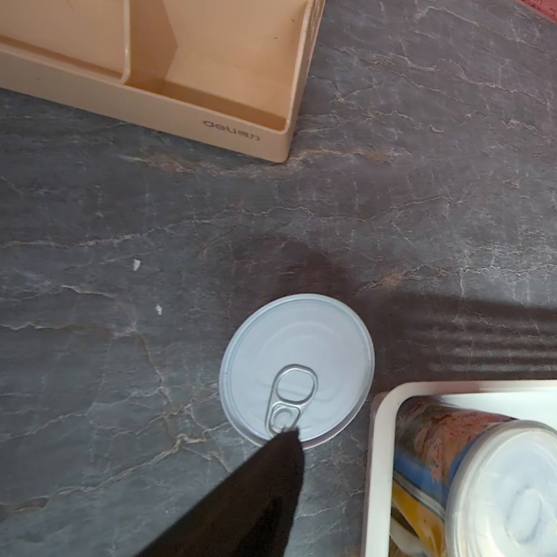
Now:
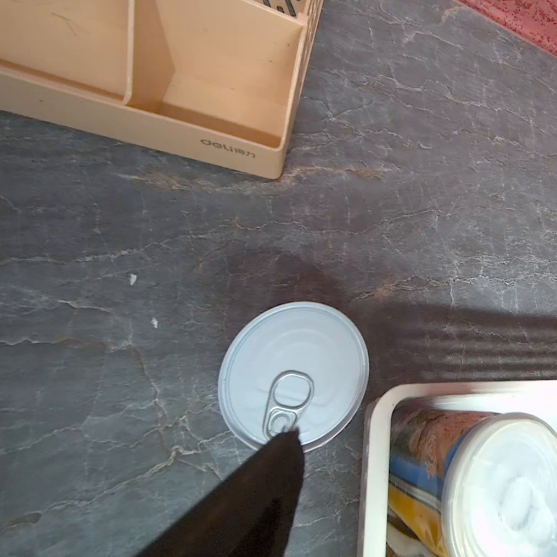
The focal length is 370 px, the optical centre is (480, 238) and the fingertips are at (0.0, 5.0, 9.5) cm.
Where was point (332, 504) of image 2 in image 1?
[337, 495]
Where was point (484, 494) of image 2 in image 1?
[491, 507]
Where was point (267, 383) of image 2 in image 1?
[270, 377]
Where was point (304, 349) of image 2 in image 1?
[308, 342]
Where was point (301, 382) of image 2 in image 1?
[305, 376]
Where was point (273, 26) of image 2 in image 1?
[277, 0]
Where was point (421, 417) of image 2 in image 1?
[427, 415]
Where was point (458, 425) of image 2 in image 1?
[465, 429]
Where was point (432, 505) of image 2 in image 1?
[436, 511]
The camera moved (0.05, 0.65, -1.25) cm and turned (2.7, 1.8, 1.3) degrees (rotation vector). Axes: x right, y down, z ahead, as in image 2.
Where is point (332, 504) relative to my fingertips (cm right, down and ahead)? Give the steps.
Match in image 1: (337, 495)
Lens distortion: small
Without the rotation = (337, 495) rotated by (-2.7, -1.8, -1.3) degrees = (324, 529)
Parallax in y = 529 - 504 = 25 px
Pixels from centre = 529 - 238 = 291 px
Depth = (focal length · move down - pixels from centre · move ahead) / parallax = (370 · 0.65 - 291 · (-1.25)) / 25 = (240.5 - (-363.75)) / 25 = 604.25 / 25 = 24.2 cm
Right of the camera ≈ -9.7 cm
Down from the camera ≈ 16.3 cm
From the fingertips = (right, down, depth) - fingertips = (-9.7, 16.3, 24.2) - (0.0, 5.0, 9.5) = (-9.7, 11.3, 14.7) cm
Between the fingers? no
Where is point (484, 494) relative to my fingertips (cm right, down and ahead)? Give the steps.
Match in image 1: (491, 507)
Lens distortion: small
Without the rotation = (491, 507) rotated by (-2.7, -1.8, -1.3) degrees = (486, 534)
Parallax in y = 534 - 494 = 40 px
Pixels from centre = 534 - 238 = 296 px
Depth = (focal length · move down - pixels from centre · move ahead) / parallax = (370 · 0.65 - 296 · (-1.25)) / 40 = (240.5 - (-370)) / 40 = 610.5 / 40 = 15.3 cm
Right of the camera ≈ 0.2 cm
Down from the camera ≈ 10.0 cm
From the fingertips = (right, down, depth) - fingertips = (0.2, 10.0, 15.3) - (0.0, 5.0, 9.5) = (0.2, 5.0, 5.8) cm
Between the fingers? no
